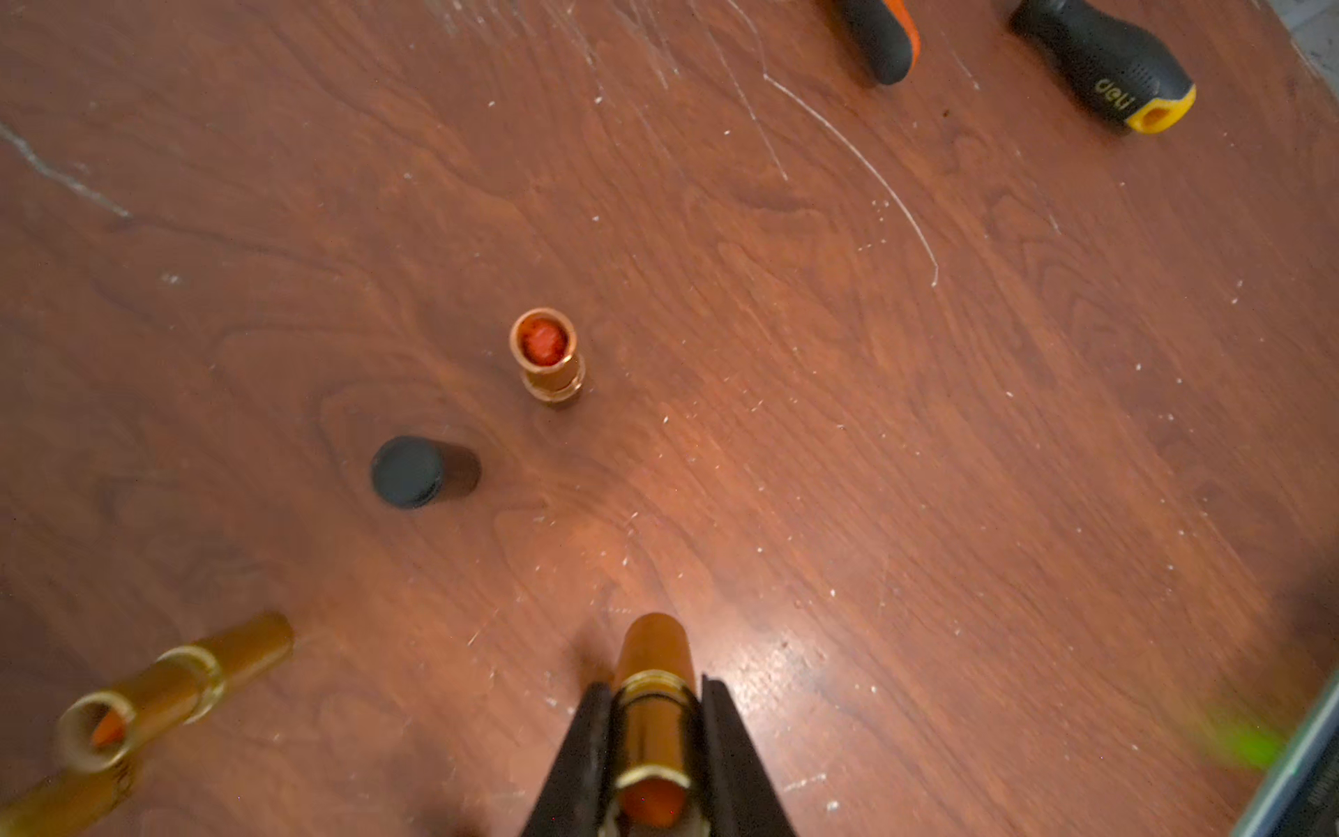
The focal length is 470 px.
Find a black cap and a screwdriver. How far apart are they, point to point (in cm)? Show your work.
Black cap: at (406, 463), depth ≈ 13.5 cm
Screwdriver: at (1123, 71), depth ≈ 21.7 cm
Difference in the image plane ≈ 33.1 cm
Depth difference = 21.7 - 13.5 = 8.2 cm
Distance = sqrt(difference in the image plane^2 + depth difference^2) = sqrt(33.1^2 + 8.2^2) = 34.1 cm
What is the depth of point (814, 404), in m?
0.206
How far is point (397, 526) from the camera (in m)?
0.177
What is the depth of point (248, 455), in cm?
17.2
